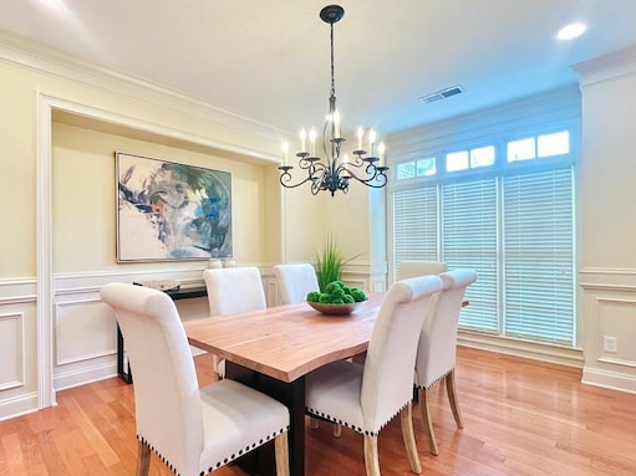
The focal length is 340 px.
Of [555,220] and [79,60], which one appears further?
[555,220]

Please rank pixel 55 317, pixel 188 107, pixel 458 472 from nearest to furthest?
1. pixel 458 472
2. pixel 55 317
3. pixel 188 107

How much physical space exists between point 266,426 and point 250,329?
1.70 ft

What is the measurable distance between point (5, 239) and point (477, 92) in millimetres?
3974

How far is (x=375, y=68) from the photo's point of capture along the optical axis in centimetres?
277

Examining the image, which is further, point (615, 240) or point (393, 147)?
point (393, 147)

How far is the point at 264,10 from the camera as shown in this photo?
204 centimetres

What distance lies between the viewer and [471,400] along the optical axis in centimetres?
256

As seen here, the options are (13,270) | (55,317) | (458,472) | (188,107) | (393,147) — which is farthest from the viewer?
(393,147)

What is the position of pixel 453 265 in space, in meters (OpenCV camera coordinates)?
(1.51, 0.31, 3.95)

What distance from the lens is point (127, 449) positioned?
1.88 metres

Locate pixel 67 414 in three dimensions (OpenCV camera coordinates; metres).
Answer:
(-1.73, 1.22, 2.25)

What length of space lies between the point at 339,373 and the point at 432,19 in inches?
86.7

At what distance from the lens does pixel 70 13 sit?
1.99 meters

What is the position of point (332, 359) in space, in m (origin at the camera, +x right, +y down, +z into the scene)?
(0.06, 0.51, 1.42)

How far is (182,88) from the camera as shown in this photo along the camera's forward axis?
299cm

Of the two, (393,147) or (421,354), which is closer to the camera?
(421,354)

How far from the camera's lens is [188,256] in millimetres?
3500

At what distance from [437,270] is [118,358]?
286 centimetres

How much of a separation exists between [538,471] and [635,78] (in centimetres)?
288

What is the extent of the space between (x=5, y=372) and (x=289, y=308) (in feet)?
6.46

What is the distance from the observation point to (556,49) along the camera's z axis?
8.60 ft

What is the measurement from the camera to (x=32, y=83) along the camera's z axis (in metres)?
2.32
